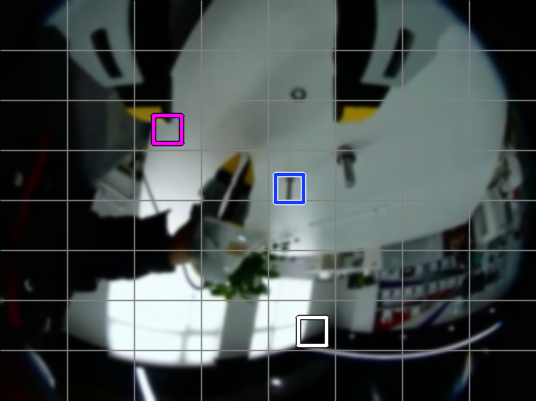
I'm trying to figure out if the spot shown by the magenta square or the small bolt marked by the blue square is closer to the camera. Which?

the spot shown by the magenta square

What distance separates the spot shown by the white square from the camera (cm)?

322.5 centimetres

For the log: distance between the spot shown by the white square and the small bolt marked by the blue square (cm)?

452.7 centimetres

